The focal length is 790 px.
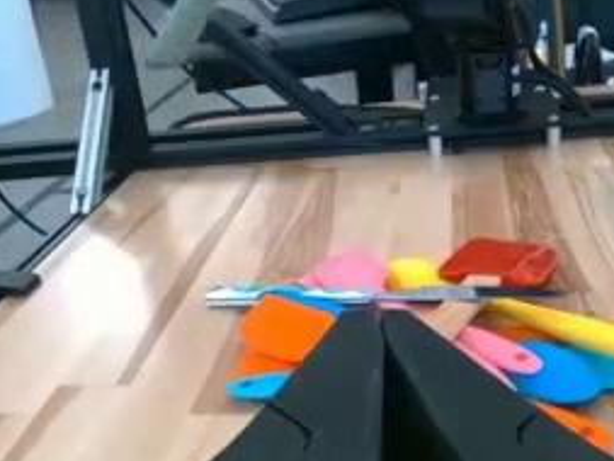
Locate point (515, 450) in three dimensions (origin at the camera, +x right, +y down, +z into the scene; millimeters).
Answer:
(17, 18, 65)

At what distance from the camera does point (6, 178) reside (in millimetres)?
863

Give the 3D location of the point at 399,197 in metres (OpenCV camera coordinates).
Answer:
(0.076, -0.027, 0.650)

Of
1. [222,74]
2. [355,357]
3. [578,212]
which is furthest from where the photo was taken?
[222,74]

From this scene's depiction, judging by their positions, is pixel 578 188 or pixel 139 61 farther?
pixel 139 61

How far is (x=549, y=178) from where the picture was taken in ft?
2.114

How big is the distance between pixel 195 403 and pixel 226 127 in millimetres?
476

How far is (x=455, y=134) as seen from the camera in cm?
73.8

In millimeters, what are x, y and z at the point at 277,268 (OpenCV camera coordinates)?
(-21, 26, 563)

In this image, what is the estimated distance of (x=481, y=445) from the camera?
0.066 meters

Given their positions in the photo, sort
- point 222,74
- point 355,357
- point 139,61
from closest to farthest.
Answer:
1. point 355,357
2. point 139,61
3. point 222,74

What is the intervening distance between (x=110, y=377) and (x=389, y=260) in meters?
0.203

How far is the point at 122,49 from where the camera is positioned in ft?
2.565

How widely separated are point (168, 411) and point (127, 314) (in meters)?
0.125

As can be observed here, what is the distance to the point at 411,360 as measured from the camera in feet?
0.280

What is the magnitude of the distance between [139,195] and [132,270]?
169mm

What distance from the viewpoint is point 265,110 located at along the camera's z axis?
90.9 cm

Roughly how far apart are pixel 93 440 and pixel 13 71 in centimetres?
399.7

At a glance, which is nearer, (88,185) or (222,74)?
(88,185)

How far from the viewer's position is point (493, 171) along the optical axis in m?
0.679

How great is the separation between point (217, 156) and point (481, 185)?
28.4cm

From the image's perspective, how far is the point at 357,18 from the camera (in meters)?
1.133

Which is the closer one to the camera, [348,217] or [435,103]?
[348,217]
